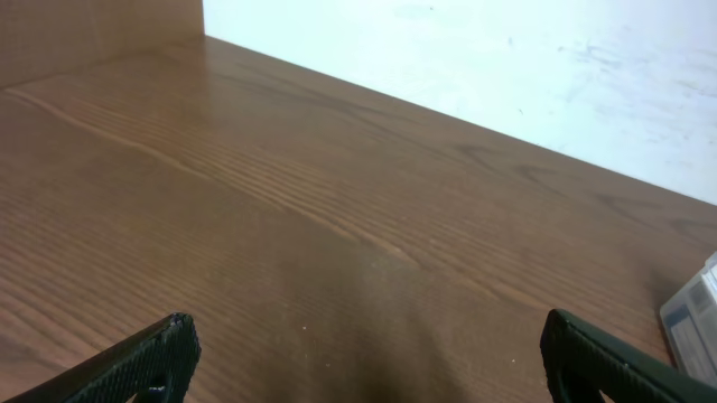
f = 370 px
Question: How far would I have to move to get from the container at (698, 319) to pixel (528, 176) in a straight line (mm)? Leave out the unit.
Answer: 251

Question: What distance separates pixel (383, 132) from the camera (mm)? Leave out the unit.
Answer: 520

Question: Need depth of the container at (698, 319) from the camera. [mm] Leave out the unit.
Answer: 285

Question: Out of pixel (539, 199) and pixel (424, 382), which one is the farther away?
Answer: pixel (539, 199)

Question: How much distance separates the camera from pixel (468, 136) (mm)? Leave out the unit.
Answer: 561

